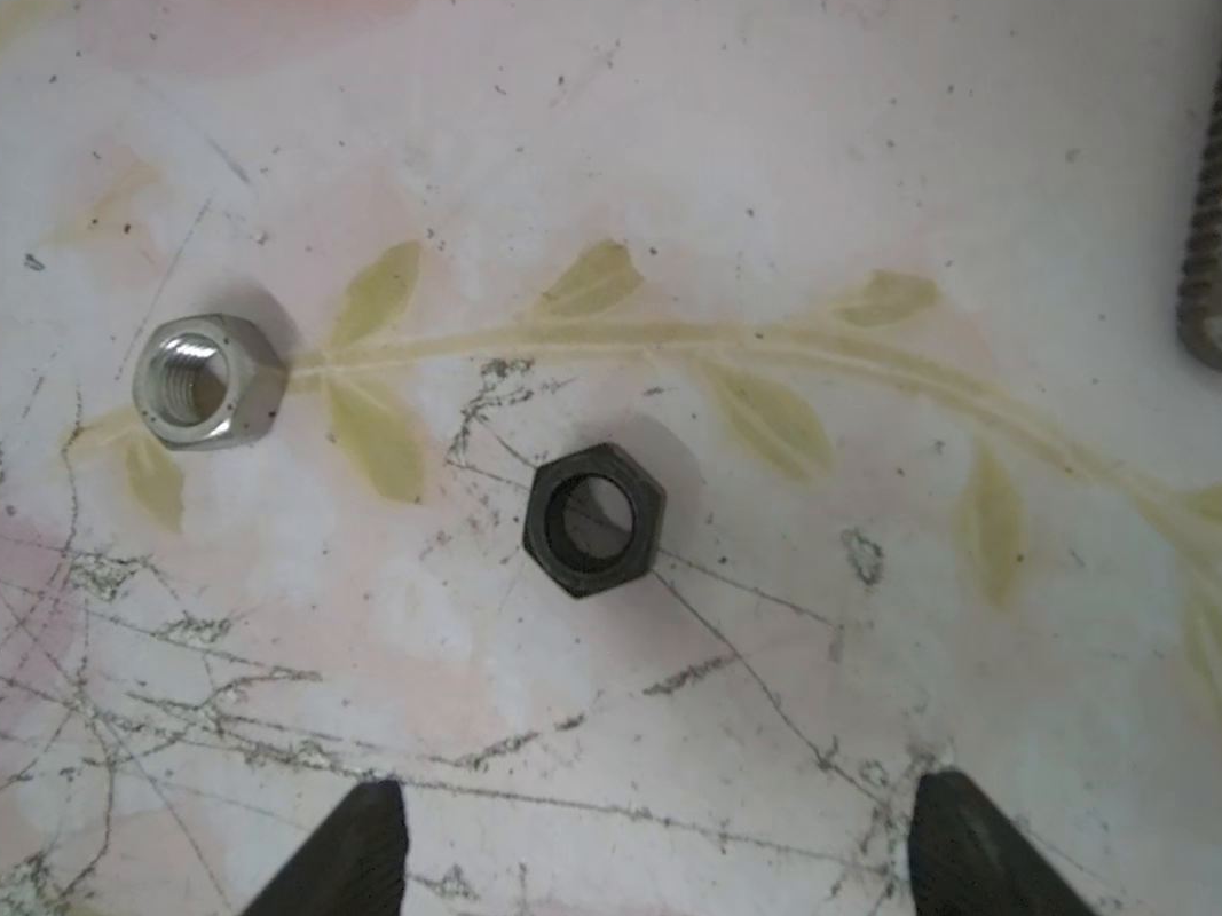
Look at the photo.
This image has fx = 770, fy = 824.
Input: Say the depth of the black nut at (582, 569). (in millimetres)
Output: Around 135 mm.
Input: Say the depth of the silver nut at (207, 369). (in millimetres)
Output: Around 157 mm.
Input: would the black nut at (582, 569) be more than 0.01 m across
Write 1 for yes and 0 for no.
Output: 1
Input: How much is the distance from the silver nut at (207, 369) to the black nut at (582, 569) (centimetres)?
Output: approx 9 cm
